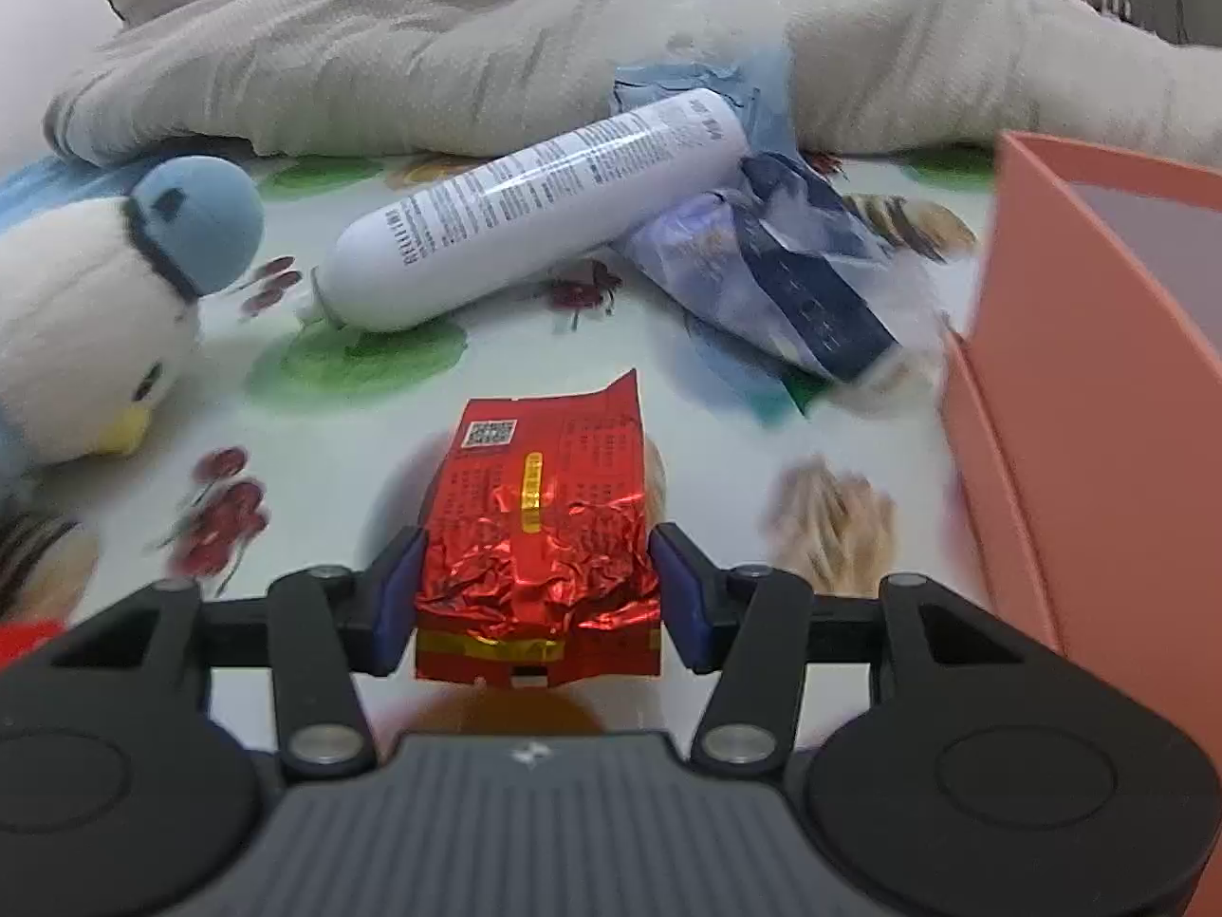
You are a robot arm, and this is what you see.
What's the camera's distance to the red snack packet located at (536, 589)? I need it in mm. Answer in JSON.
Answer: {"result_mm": 132}
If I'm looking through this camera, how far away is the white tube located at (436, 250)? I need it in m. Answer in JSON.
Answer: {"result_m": 0.310}
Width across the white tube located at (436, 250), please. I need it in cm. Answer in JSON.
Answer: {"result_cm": 5.6}
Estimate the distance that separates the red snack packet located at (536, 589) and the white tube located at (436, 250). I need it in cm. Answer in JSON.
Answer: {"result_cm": 20.7}
